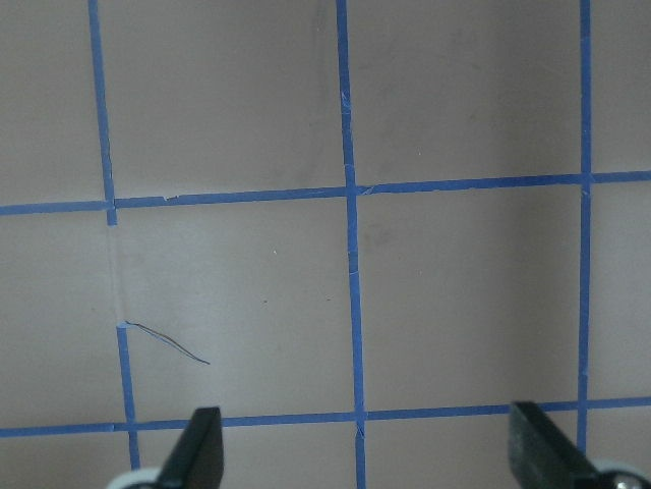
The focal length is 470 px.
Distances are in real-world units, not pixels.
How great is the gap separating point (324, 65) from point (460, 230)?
214mm

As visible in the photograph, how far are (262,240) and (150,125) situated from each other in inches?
6.33

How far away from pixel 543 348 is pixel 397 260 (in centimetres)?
18.2

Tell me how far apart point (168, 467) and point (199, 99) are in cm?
41.9

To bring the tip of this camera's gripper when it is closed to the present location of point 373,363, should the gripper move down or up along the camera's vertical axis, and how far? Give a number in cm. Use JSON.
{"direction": "down", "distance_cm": 6.8}

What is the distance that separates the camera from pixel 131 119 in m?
0.473

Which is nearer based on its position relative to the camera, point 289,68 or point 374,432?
point 289,68

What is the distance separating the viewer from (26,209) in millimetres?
484

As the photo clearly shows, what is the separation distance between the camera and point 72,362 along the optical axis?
502mm

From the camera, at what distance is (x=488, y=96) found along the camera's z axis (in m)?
0.469

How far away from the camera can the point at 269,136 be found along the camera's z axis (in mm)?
475

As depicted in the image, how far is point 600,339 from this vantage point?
1.630 feet

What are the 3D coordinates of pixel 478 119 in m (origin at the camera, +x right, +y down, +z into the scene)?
(0.151, -0.124, 0.472)

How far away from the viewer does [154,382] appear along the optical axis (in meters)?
0.504

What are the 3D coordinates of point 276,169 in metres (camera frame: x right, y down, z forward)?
(-0.052, -0.076, 0.479)

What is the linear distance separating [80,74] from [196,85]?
0.116 m

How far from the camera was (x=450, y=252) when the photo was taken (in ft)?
1.599

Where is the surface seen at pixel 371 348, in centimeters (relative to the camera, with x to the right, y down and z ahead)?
(4.7, 11.0, 49.9)

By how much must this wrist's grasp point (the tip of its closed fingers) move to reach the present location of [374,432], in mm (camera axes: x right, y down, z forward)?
(39, 144, 349)

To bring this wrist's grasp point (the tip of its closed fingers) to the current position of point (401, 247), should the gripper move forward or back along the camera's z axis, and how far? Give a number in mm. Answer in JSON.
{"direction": "forward", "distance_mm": 327}

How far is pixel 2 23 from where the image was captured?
1.519ft

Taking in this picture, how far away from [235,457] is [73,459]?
0.177 metres

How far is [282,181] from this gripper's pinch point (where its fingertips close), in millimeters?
347

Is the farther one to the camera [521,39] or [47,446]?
[47,446]
